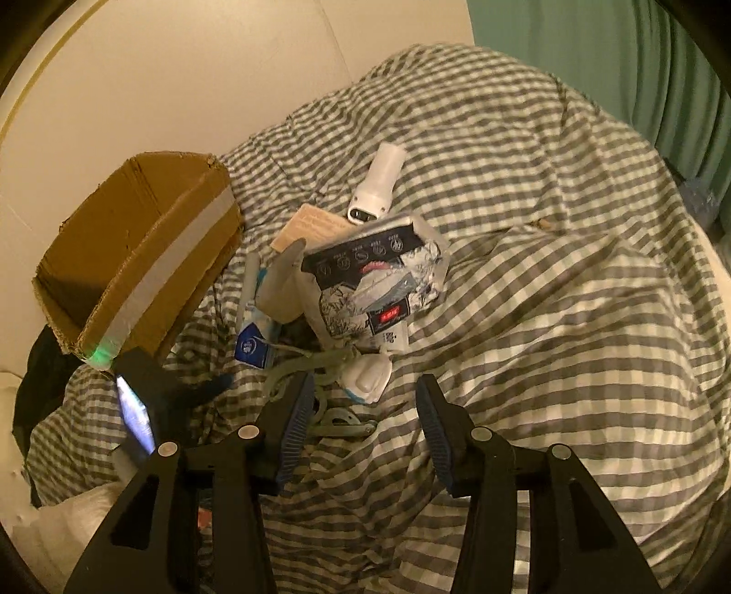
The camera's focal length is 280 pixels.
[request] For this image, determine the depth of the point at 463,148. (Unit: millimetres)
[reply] 283 mm
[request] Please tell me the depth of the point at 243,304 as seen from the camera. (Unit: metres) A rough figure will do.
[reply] 0.34 m
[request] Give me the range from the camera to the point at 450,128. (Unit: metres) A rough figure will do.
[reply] 0.29 m
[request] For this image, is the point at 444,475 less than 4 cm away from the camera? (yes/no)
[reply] no
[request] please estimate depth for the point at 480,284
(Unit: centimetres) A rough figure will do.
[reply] 23 cm
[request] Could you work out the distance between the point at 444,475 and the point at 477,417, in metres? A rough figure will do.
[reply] 0.13 m
